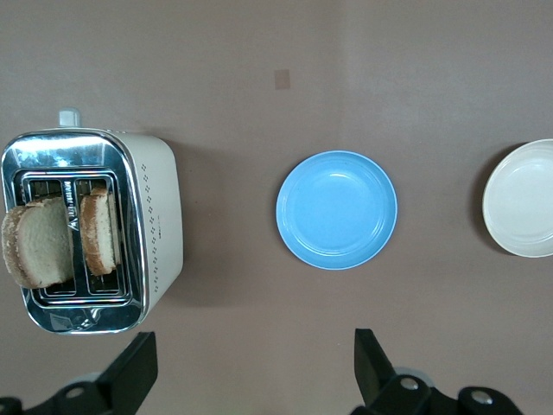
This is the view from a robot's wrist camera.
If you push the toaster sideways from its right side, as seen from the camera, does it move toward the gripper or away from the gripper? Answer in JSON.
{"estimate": "away from the gripper"}
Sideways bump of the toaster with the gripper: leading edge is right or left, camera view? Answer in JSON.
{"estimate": "left"}
